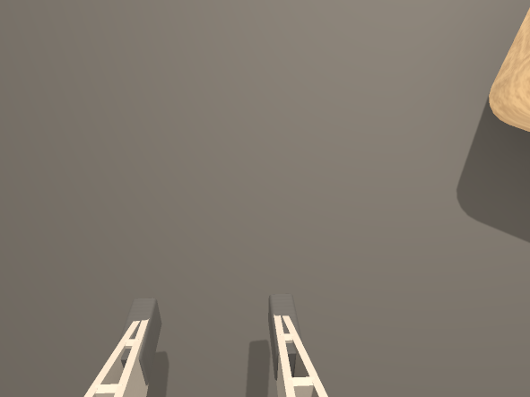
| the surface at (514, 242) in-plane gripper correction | 5.1 in to the right; 0.3 in up |
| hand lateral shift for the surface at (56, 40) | 3.8 in to the left |
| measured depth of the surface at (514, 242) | 5.5 in |
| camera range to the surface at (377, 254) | 5.9 in |
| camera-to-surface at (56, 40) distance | 7.5 in |
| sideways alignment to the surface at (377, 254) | 2.9 in to the right |
